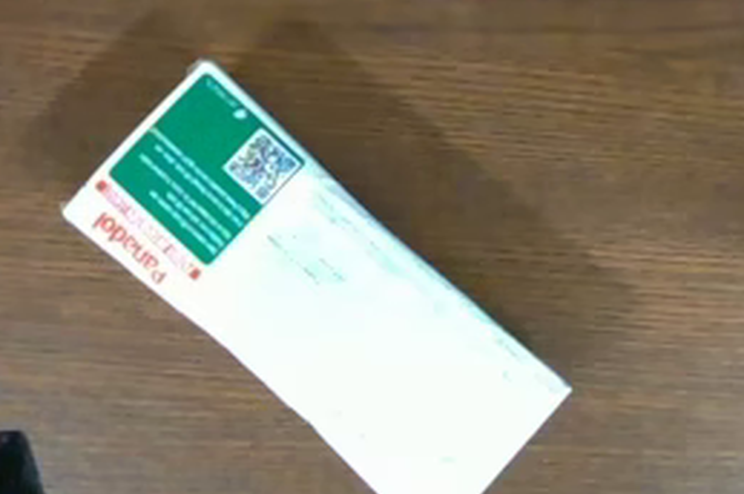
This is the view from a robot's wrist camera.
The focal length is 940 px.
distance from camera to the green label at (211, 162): 223mm.
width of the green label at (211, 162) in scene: 33mm.
